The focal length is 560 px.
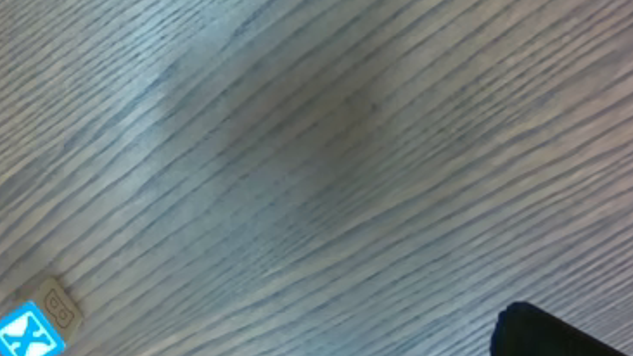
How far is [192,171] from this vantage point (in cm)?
28.7

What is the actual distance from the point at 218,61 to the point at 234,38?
14mm

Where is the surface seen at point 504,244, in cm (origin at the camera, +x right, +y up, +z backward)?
(9.5, -3.4, -31.4)

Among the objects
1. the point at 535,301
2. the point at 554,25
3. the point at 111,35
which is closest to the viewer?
the point at 111,35

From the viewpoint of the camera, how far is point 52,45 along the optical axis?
0.264 metres

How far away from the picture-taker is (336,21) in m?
0.277

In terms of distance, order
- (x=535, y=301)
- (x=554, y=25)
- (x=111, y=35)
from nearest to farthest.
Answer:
(x=111, y=35), (x=554, y=25), (x=535, y=301)

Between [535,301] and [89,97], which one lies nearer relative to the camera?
[89,97]

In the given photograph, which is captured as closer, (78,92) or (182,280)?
(78,92)

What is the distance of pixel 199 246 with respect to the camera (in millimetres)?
297

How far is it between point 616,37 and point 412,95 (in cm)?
10.2

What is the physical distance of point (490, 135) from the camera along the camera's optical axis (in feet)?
0.981

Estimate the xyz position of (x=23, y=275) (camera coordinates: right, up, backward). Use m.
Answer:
(-0.160, -0.054, -0.291)

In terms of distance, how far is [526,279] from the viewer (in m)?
0.319

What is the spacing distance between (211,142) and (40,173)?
0.305 feet

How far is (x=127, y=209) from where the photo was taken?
0.945 feet

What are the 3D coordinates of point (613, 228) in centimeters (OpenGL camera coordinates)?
(14.9, -2.5, -31.8)

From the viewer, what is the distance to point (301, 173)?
0.293 m

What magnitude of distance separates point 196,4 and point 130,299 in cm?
16.2

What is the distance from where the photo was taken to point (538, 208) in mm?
311

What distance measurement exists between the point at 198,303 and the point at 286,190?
0.078m

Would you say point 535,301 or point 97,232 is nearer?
point 97,232

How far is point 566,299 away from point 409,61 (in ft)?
0.498
